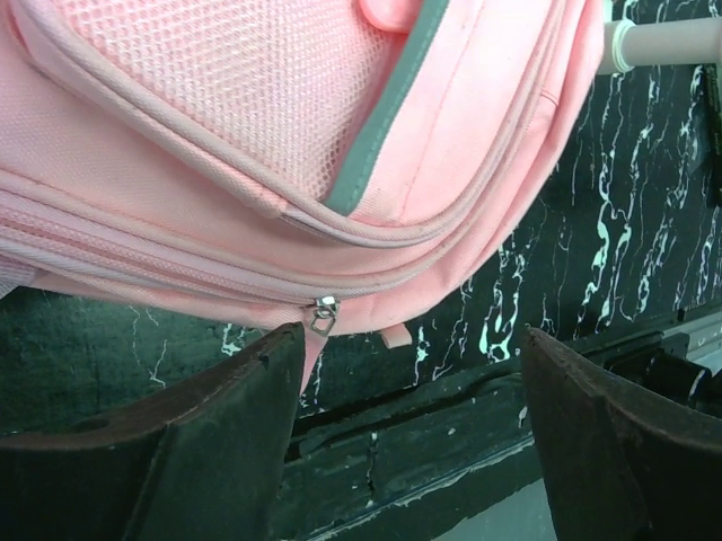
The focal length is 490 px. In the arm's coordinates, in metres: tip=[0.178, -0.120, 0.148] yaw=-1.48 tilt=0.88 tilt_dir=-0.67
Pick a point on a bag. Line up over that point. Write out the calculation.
Bag: pixel (265, 163)
Going straight down, the gripper lands at: (347, 302)
Offset right in the picture ≈ -0.036 m
Offset up in the picture ≈ 0.052 m
Picture right, in the arm's axes = (cos(yaw), sin(yaw)) = (cos(-1.48), sin(-1.48)) = (0.091, -0.996)
Picture up, in the arm's axes = (-sin(yaw), cos(yaw)) = (0.996, 0.091)
Move = offset right × picture right + offset up × picture up = -0.036 × (0.091, -0.996) + 0.052 × (0.996, 0.091) = (0.049, 0.041) m
Goal = tip + move = (0.178, -0.120) + (0.049, 0.041) = (0.227, -0.079) m
Length of the move = √(0.049² + 0.041²) = 0.064 m
Already lined up (within 0.02 m)? 0.064 ≥ 0.02, so no
